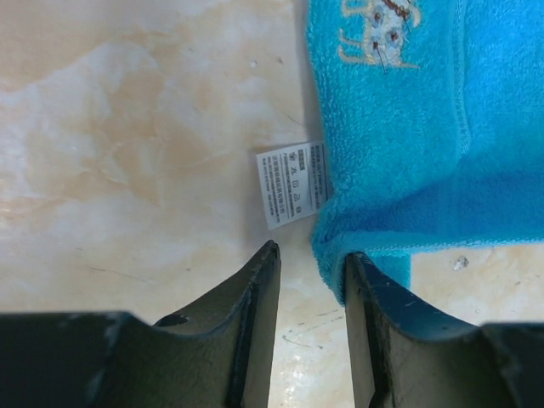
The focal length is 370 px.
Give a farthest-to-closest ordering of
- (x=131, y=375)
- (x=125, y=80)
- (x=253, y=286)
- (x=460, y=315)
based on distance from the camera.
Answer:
(x=460, y=315)
(x=125, y=80)
(x=253, y=286)
(x=131, y=375)

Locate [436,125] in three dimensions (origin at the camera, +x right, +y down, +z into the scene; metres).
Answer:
(0.066, -0.031, 0.140)

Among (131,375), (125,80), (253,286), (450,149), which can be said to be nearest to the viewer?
(131,375)

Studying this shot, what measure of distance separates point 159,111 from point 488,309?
0.653 ft

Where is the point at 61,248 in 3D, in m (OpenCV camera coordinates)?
(-0.073, 0.016, 0.136)

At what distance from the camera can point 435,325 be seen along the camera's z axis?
0.067 metres

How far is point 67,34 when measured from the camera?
4.50 inches

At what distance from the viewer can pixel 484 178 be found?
14.9 cm

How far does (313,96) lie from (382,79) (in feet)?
0.086

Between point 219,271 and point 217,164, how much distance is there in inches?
1.76

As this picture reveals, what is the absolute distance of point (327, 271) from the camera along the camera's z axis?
0.151m

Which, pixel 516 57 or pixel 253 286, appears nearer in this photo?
pixel 253 286

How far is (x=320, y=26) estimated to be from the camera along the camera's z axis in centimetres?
12.6

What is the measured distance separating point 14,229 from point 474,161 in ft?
0.573

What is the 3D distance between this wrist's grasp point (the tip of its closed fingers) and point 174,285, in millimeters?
56

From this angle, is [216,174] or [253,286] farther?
[216,174]

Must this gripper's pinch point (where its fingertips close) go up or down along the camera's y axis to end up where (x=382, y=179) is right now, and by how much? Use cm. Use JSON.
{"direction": "up", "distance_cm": 2.9}

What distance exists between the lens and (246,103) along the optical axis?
13.1 centimetres

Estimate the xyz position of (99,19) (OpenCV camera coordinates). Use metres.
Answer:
(-0.051, -0.055, 0.114)

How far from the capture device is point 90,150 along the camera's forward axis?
0.127 meters

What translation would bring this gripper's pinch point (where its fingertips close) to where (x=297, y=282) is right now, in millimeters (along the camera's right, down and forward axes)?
(-4, 16, 15)

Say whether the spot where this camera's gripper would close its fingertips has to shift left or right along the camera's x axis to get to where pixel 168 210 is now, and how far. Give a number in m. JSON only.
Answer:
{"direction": "left", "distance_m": 0.053}

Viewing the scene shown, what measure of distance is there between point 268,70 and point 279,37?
0.037 ft

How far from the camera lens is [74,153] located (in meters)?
0.126

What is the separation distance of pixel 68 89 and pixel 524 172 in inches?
7.01

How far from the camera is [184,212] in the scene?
0.141m
